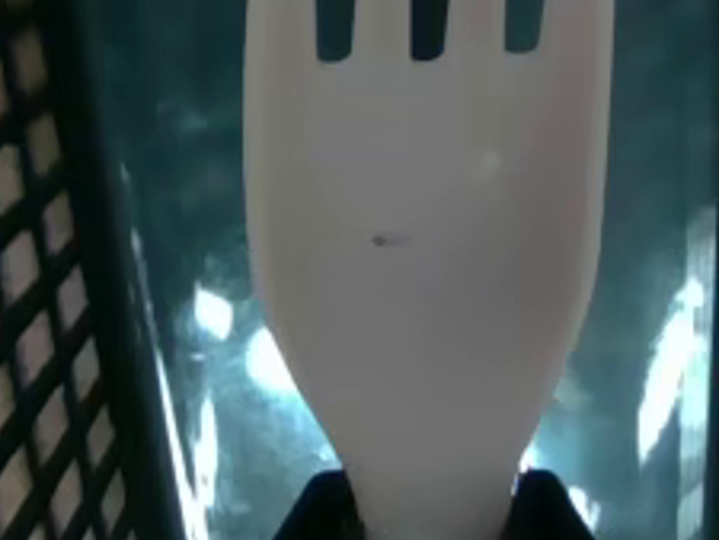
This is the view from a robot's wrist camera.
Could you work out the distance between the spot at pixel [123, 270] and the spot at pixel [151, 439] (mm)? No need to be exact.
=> 34 mm
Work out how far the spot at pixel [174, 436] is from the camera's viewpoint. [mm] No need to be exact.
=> 197 mm
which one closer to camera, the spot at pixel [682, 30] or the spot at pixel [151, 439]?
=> the spot at pixel [682, 30]
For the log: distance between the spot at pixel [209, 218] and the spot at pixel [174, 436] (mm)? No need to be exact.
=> 45 mm
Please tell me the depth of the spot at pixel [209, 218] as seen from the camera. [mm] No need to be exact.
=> 176 mm
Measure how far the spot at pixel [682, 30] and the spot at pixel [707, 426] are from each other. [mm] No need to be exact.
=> 74 mm
